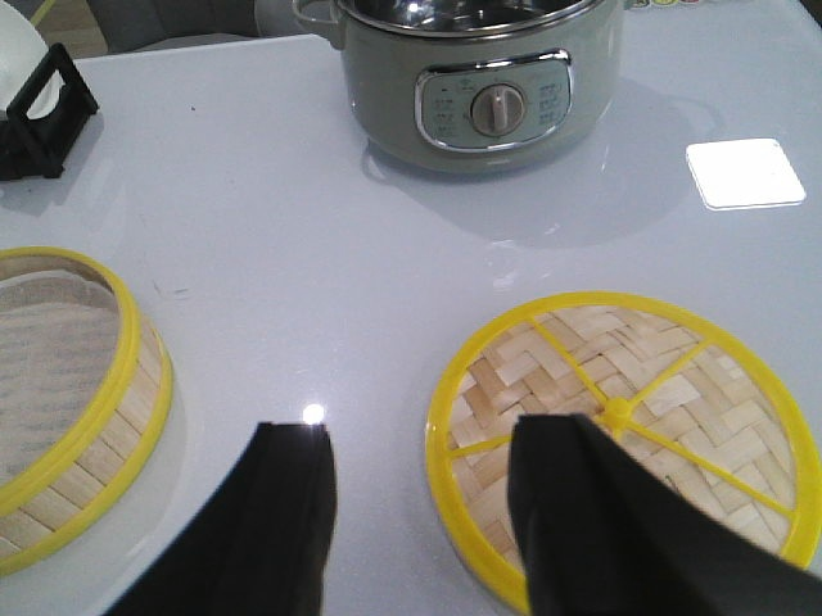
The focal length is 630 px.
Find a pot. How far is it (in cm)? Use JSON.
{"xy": [475, 86], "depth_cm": 46.6}
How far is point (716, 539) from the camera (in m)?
0.073
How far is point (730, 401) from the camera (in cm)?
37.1
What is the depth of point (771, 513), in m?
0.333
